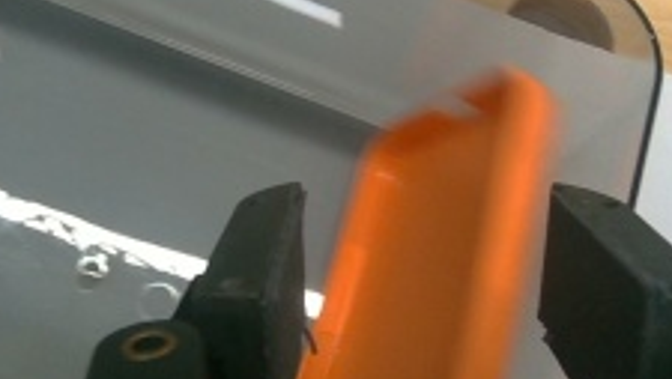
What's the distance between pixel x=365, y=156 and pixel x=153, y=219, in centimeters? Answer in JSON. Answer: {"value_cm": 7.2}
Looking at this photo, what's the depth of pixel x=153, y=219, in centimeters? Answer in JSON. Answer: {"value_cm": 20.6}
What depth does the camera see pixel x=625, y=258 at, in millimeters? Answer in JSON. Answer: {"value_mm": 77}
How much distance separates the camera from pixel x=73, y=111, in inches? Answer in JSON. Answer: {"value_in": 8.5}
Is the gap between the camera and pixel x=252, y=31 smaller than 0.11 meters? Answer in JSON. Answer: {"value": false}
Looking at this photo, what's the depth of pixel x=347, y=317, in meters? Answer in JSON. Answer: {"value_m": 0.196}
